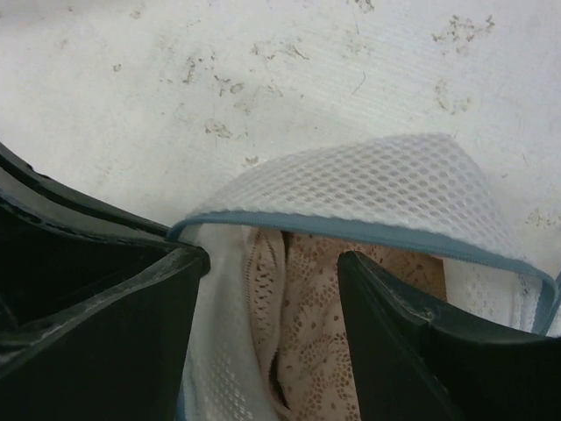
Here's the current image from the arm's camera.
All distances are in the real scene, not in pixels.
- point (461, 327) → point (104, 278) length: 0.123 meters
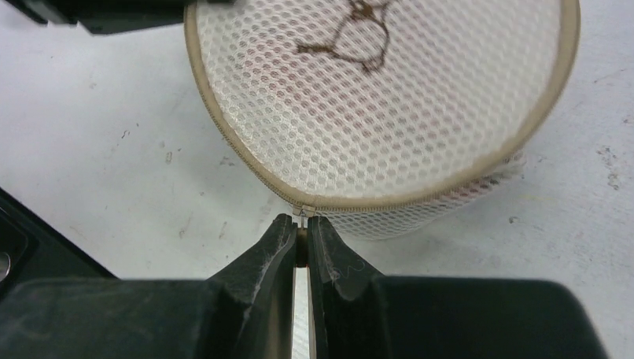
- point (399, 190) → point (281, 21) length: 0.089 meters
